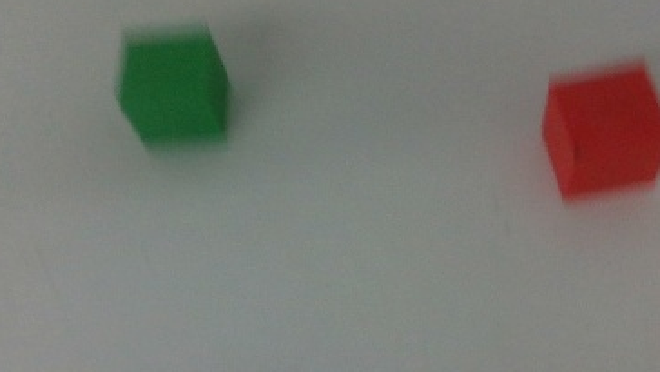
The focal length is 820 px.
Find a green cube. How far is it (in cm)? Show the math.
Position in the image: (174, 86)
Edges: (117, 90), (230, 83)
Size in the image = √((230 - 117)² + (90 - 83)²) = 113 px
Actual size ≈ 6.9 cm
Distance = focal length × actual size / size in the image = 820 × 6.9 / 113 = 50.1 cm
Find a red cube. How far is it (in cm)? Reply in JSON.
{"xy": [606, 129], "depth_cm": 42.8}
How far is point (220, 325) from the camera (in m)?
0.46
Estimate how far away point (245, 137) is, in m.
0.52
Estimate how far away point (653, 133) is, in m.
0.42
